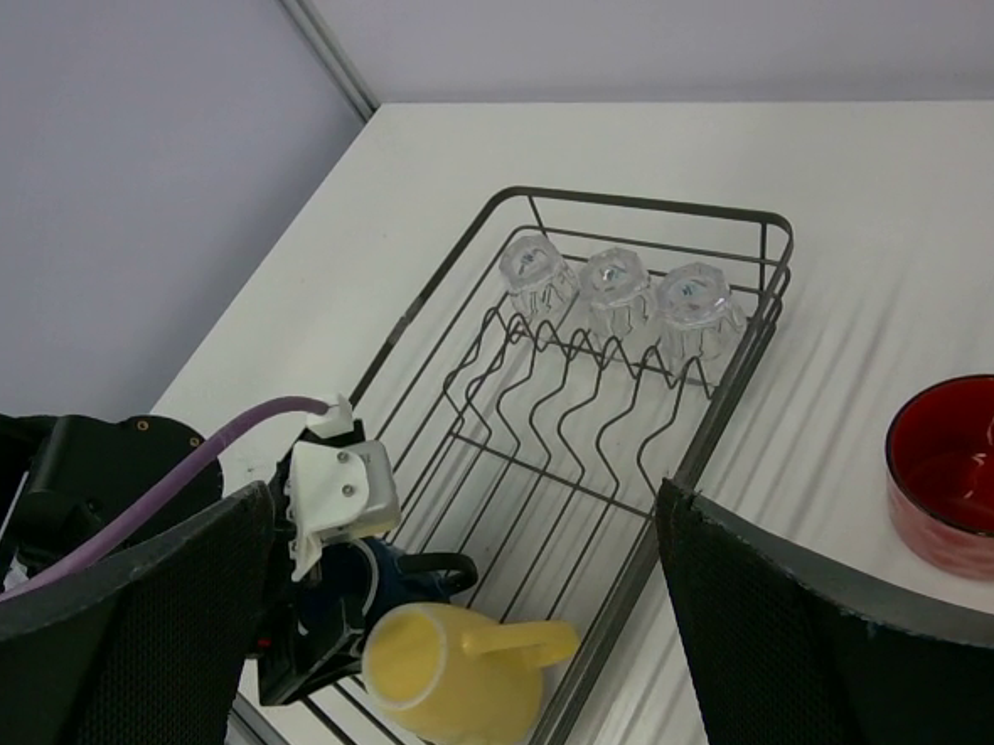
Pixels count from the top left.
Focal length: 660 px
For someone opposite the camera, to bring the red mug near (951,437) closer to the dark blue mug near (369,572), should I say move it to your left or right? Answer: Right
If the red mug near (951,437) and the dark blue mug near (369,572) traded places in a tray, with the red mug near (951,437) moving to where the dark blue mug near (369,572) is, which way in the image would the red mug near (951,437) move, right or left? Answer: Left
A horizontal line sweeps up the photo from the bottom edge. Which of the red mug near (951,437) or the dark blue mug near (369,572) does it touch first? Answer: The dark blue mug
